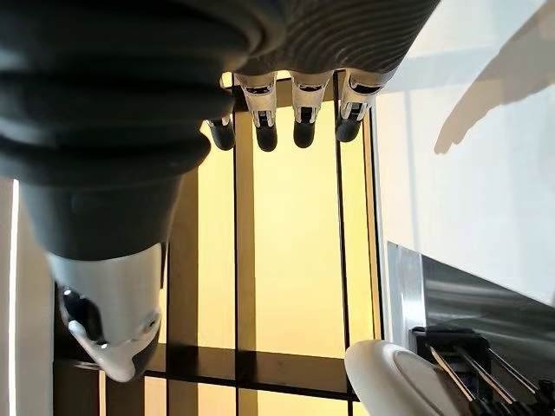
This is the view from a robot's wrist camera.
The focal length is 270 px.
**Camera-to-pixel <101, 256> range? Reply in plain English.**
The depth of pixel <101, 256> is 6.1 cm.

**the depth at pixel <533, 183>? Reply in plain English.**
From the lens, pixel <533, 183> is about 12.8 cm away.

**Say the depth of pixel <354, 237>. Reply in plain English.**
Seen from the camera, pixel <354, 237> lies at a depth of 62.7 cm.

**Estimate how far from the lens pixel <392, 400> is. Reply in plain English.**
By my estimate, pixel <392, 400> is 22.2 cm from the camera.

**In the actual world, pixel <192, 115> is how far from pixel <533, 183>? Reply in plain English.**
distance from pixel <192, 115> to pixel <533, 183> is roughly 15.9 cm

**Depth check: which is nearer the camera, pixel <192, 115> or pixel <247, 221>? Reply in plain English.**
Between pixel <192, 115> and pixel <247, 221>, the one closer to the camera is pixel <192, 115>.

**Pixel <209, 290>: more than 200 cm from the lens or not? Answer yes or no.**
no

